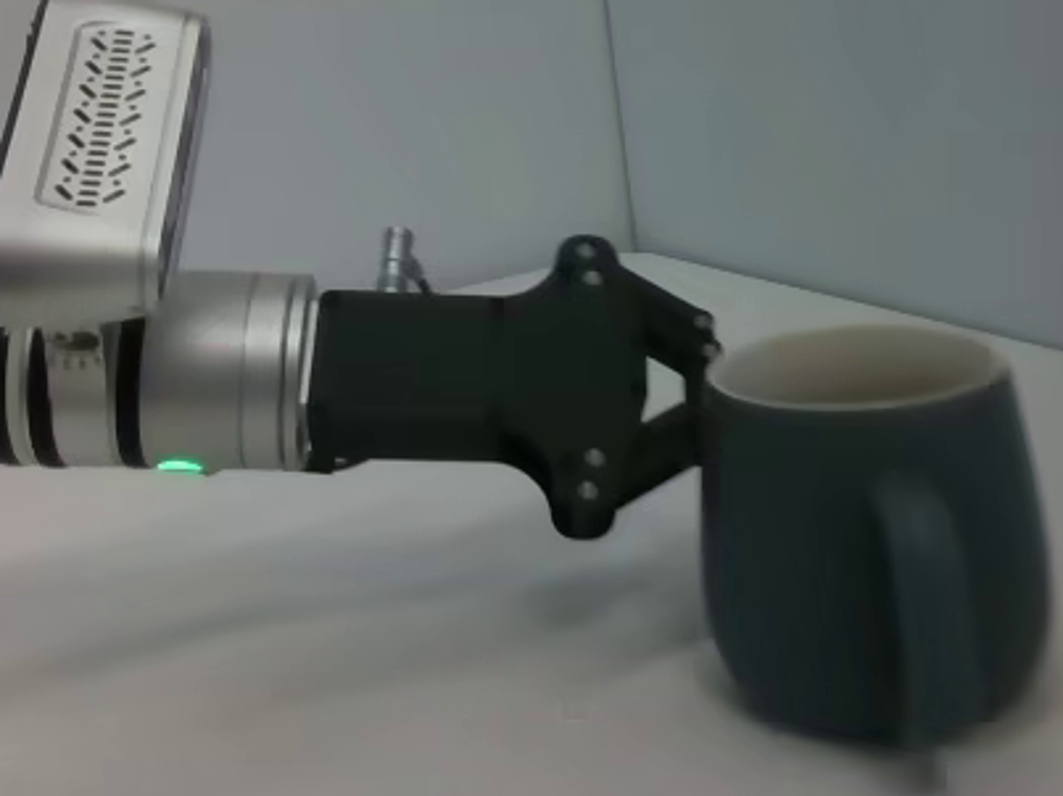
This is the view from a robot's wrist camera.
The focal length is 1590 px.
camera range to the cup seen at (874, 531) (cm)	38.7
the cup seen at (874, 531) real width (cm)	8.8
